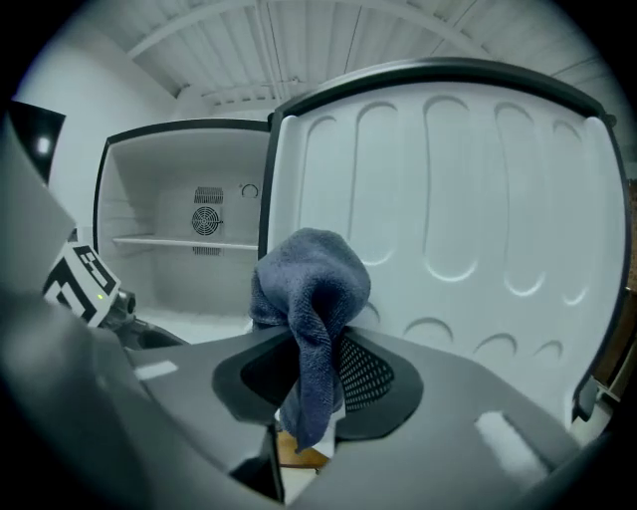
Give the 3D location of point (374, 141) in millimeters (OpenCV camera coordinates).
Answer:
(44, -95, 110)

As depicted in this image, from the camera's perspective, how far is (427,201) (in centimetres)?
9.4

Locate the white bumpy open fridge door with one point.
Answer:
[479,199]

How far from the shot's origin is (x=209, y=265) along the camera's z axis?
38.5 centimetres

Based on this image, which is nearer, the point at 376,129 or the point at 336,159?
the point at 376,129

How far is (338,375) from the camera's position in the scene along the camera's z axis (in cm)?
8.9

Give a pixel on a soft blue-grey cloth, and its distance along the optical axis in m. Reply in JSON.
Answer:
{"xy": [310, 288], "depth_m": 0.080}

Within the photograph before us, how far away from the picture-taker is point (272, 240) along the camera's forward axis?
158 mm

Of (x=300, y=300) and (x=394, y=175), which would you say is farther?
(x=394, y=175)

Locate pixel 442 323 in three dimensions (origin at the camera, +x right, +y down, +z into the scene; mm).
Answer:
(89, 54, 90)

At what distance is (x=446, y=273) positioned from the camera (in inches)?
3.51

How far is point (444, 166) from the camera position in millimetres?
84

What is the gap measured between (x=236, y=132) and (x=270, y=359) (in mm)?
305

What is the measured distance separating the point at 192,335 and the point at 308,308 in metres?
0.372

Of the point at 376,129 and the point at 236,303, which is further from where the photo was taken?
the point at 236,303

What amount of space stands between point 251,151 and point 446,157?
1.059 feet

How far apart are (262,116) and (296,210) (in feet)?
2.444

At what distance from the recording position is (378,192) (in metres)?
0.114

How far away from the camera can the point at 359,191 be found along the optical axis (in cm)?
12.2
